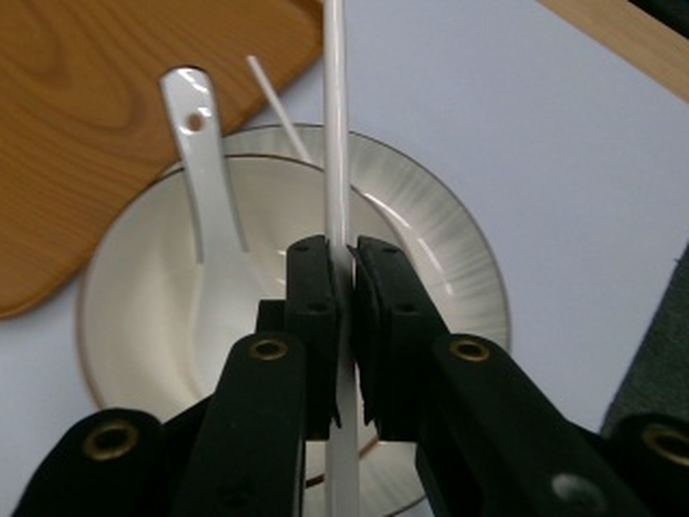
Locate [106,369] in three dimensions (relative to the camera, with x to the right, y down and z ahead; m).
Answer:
(-0.080, 0.037, 0.150)

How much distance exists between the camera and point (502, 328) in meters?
0.217

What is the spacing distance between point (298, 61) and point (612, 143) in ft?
0.677

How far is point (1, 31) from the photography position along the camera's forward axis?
243mm

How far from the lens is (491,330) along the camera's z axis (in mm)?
218

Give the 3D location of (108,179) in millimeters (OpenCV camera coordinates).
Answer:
(-120, -40, 228)

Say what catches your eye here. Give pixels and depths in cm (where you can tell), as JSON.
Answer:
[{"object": "white chopstick", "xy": [334, 106]}, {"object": "pale bowl", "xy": [136, 291], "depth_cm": 16.4}, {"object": "plate", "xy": [448, 248], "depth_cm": 23.6}, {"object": "white spoon", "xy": [205, 203], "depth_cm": 16.5}]

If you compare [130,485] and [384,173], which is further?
[384,173]

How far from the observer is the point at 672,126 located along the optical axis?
1.087ft

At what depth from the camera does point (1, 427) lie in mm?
182

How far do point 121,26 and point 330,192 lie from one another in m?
0.227

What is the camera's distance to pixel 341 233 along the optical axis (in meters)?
0.112

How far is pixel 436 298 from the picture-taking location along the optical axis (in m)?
0.234

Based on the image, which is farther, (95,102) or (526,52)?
(526,52)

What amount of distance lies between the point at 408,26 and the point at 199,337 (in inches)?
9.75

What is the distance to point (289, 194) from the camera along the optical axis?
0.601 ft

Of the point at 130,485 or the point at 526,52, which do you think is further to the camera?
the point at 526,52

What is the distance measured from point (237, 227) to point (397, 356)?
109 mm
